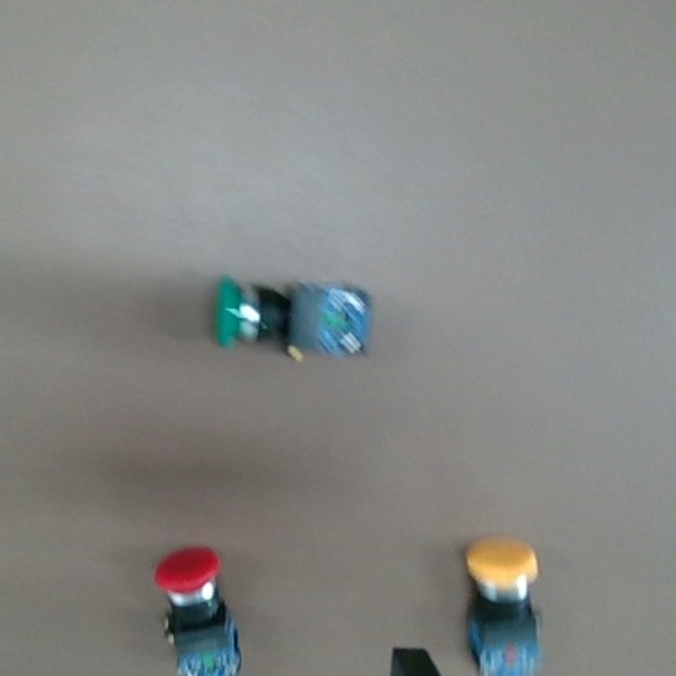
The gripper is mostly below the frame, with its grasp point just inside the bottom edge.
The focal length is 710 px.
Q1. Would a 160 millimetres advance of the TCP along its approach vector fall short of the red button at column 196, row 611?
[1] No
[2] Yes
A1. 2

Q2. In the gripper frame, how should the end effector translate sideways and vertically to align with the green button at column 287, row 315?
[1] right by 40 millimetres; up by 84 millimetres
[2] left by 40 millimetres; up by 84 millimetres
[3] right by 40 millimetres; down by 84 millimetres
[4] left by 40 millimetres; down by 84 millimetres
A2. 1

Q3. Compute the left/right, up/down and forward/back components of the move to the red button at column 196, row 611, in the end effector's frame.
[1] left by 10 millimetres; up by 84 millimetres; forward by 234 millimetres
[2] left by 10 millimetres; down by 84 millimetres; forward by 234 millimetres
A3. 2

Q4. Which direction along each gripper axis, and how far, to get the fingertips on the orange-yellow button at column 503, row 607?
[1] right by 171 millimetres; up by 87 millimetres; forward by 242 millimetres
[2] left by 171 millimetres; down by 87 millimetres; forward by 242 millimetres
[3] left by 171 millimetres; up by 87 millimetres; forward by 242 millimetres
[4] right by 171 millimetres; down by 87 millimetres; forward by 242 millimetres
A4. 4

